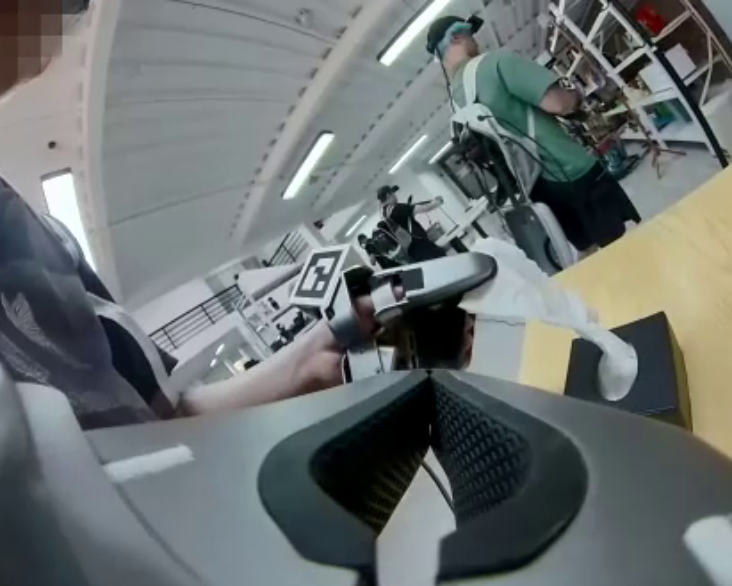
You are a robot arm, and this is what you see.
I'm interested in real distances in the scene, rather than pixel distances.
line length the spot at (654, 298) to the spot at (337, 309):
43 centimeters
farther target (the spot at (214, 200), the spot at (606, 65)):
The spot at (214, 200)
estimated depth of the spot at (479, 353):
208 centimeters
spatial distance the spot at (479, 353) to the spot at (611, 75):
303 centimeters
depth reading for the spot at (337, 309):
24 centimeters
